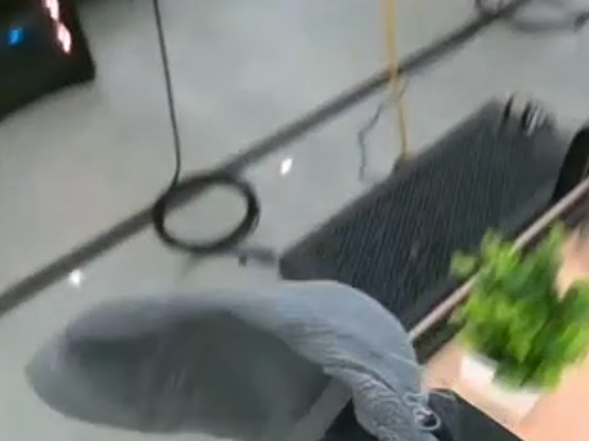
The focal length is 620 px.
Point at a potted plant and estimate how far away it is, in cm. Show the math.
Location: (529, 317)
Edge pixels: (468, 256), (571, 365)
Size in pixels = √((571 - 468)² + (365 - 256)²) = 150 px
Real size ≈ 10.4 cm
Depth = focal length × real size / size in pixels = 620 × 10.4 / 150 = 43.0 cm
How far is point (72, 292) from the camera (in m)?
1.681
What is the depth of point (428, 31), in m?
2.546
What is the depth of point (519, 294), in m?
0.419
